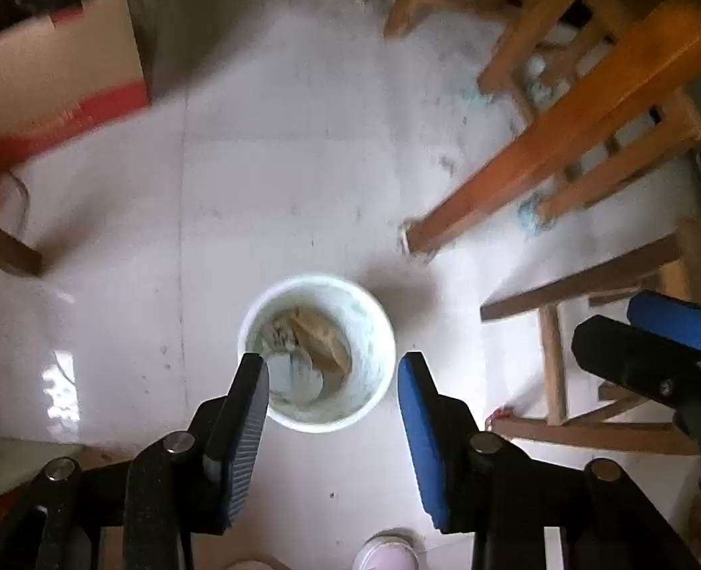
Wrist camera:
| point (342,506) depth value | 59.0 centimetres. |
| point (384,279) depth value | 68.5 centimetres. |
| point (360,65) depth value | 77.0 centimetres. |
| point (571,416) depth value | 73.9 centimetres. |
| point (393,84) depth value | 77.9 centimetres. |
